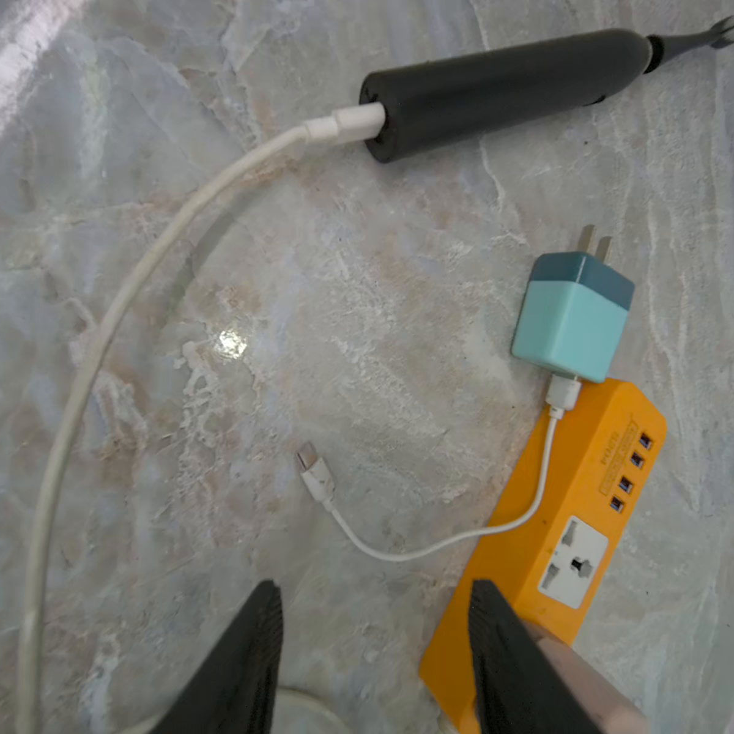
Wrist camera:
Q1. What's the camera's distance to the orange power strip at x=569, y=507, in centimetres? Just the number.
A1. 17.8

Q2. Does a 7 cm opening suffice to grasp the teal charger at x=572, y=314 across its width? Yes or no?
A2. Yes.

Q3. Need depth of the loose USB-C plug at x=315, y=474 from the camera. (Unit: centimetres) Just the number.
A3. 15.2

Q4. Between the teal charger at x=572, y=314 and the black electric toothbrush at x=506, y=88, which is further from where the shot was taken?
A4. teal charger

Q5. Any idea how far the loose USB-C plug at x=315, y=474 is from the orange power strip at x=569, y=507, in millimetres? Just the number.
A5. 110

